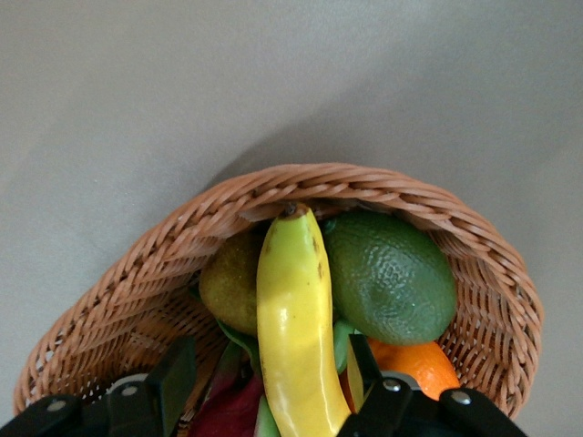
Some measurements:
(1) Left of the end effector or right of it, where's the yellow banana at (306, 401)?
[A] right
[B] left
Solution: A
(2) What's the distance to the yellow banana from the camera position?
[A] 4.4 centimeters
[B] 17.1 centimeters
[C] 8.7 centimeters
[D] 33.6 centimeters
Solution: B
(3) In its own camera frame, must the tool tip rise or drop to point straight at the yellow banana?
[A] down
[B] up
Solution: A
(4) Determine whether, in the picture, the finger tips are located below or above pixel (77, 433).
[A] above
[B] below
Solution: A
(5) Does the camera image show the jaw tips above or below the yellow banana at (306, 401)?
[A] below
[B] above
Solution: B
